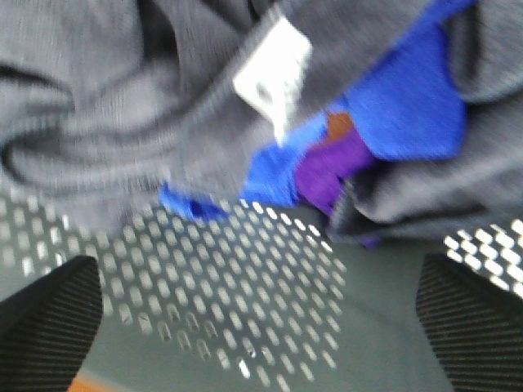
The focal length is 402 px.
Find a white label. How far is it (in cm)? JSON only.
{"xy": [273, 69], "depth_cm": 11.4}
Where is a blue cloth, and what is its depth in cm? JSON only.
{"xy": [409, 98], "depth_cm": 17.3}
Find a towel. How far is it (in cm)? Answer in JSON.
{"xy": [123, 107], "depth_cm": 17.1}
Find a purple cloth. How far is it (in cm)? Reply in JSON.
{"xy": [330, 167], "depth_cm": 25.2}
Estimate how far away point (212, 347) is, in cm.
19.7
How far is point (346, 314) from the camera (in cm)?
23.2
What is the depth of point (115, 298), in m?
0.20
